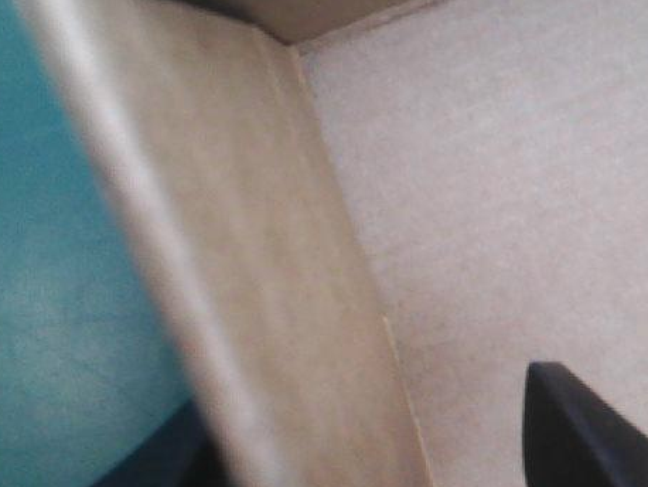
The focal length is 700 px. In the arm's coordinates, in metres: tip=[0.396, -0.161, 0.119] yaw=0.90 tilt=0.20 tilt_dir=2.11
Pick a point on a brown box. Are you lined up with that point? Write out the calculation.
Brown box: at (411, 162)
Spot straight below the gripper: (379, 359)
Error right in the picture ≈ 0.007 m
Error up in the picture ≈ 0.040 m
Picture right, in the arm's axes = (cos(yaw), sin(yaw)) = (cos(0.90), sin(0.90)) = (0.622, 0.783)
Picture up, in the arm's axes = (-sin(yaw), cos(yaw)) = (-0.783, 0.622)
Move = error right × picture right + error up × picture up = 0.007 × (0.622, 0.783) + 0.040 × (-0.783, 0.622) = (-0.027, 0.030) m
Goal = tip + move = (0.396, -0.161) + (-0.027, 0.030) = (0.369, -0.131) m
Distance to move = √((-0.027)² + 0.030²) = 0.040 m
Lined up (within 0.02 m)? 0.040 ≥ 0.02, so no
